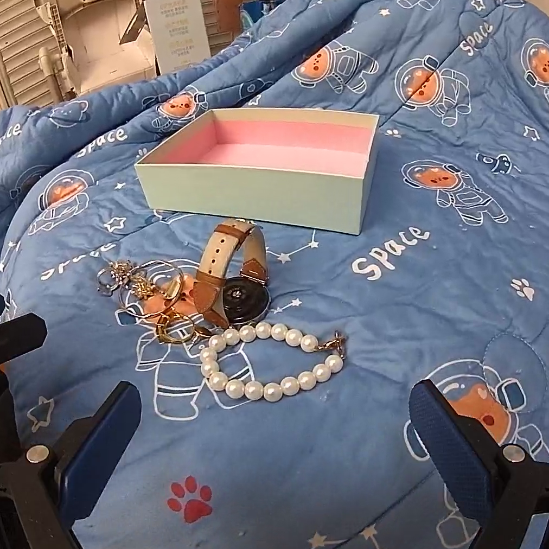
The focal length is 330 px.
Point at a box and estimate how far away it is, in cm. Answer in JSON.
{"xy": [247, 155], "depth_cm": 35.8}
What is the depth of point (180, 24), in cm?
51.4
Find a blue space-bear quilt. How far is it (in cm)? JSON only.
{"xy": [528, 261], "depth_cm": 20.7}
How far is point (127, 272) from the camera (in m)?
0.239
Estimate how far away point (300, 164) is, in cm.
33.2
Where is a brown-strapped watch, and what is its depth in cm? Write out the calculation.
Location: (235, 300)
Edges: (226, 220), (233, 326)
Apparent size = sqrt((233 - 226)^2 + (326 - 220)^2) = 106 px
Real size: about 6.2 cm
Depth = focal length * real size / apparent size = 330 * 6.2 / 106 = 19.3 cm
